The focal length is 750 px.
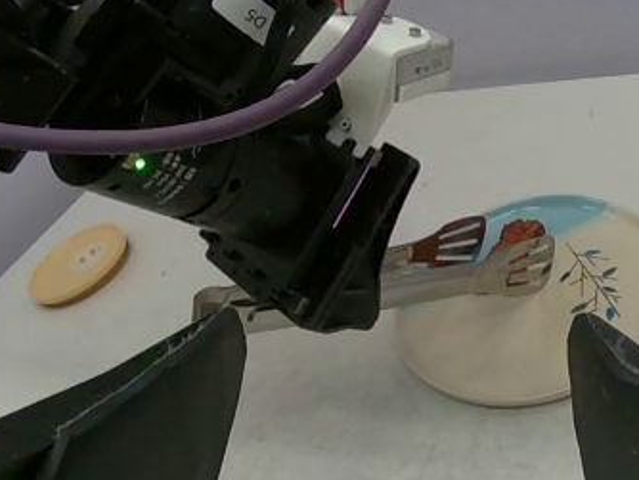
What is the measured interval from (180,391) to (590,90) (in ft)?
2.278

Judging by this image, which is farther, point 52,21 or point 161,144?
point 52,21

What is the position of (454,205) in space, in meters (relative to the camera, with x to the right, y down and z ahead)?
(0.123, -0.031, 0.674)

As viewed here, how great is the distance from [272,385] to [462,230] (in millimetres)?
211

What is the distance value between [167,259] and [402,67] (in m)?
0.517

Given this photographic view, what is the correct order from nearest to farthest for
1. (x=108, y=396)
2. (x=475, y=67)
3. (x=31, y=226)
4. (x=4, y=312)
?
(x=108, y=396) < (x=475, y=67) < (x=4, y=312) < (x=31, y=226)

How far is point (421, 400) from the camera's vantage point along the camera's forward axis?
517 mm

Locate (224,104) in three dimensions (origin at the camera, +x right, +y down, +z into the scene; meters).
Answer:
(-0.036, -0.052, 0.298)

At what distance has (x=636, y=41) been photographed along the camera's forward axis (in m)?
0.698

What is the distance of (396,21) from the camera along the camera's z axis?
1.165ft

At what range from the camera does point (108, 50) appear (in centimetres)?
28.4

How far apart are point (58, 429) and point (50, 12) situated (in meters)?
0.230

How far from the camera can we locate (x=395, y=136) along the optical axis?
2.660 feet

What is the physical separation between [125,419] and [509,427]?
0.409 m

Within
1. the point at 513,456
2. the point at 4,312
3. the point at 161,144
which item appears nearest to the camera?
the point at 161,144

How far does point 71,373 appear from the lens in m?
0.723

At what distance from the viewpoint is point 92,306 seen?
0.797m

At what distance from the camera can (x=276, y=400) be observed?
58.1cm

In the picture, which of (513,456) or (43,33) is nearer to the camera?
(43,33)

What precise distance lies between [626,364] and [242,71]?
0.214 metres

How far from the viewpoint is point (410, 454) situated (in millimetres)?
488

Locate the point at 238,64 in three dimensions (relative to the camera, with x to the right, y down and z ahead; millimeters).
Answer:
(-30, -66, 289)

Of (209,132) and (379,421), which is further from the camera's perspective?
(379,421)
